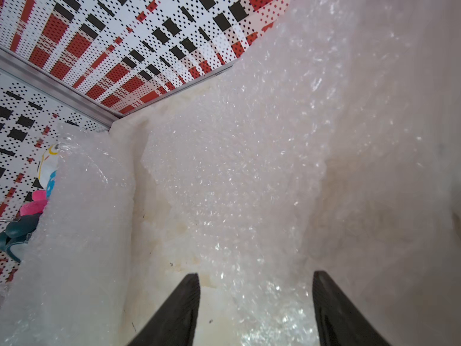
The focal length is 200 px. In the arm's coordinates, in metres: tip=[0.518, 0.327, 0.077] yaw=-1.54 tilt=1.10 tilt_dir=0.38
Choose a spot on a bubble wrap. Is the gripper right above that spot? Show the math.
Bubble wrap: pixel (58, 316)
Where the gripper would land: (301, 294)
Offset right in the image ~ -0.209 m
Offset up in the image ~ -0.018 m
Image right, in the arm's axes = (cos(yaw), sin(yaw)) = (cos(-1.54), sin(-1.54)) = (0.031, -1.000)
Image up, in the arm's axes = (-sin(yaw), cos(yaw)) = (1.000, 0.031)
Move = offset right * image right + offset up * image up = -0.209 * (0.031, -1.000) + (-0.018) * (1.000, 0.031) = (-0.024, 0.208) m
Target = tip + move = (0.518, 0.327) + (-0.024, 0.208) = (0.494, 0.535) m
Distance to move = sqrt((-0.024)**2 + 0.208**2) = 0.209 m
Lined up (within 0.02 m)? 0.209 >= 0.02, so no
